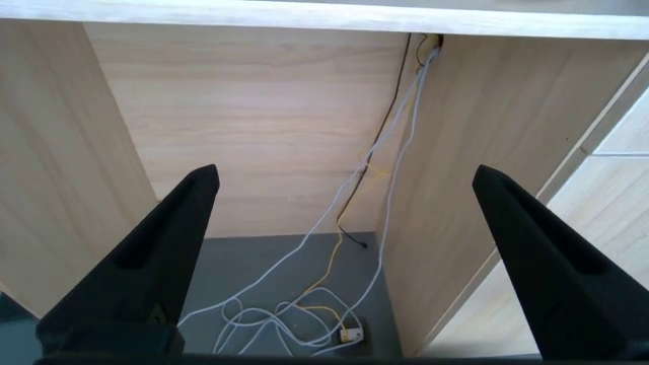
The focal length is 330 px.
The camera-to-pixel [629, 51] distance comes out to 13.6 in.
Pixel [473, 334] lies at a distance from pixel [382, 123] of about 22.1 in.
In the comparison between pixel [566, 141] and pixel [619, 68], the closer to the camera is pixel [619, 68].
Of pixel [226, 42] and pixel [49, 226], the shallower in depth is pixel [49, 226].
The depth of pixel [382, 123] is 36.6 in.
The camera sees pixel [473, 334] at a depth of 31.4 in.
